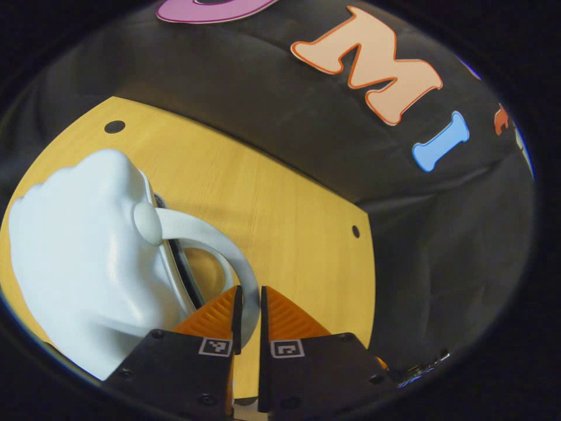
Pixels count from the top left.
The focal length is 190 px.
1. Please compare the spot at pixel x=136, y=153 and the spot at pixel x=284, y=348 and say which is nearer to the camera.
the spot at pixel x=284, y=348
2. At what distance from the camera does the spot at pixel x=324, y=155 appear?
508 mm
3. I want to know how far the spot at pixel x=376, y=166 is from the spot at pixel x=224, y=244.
553 mm
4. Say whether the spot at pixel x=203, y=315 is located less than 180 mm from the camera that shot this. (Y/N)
Y
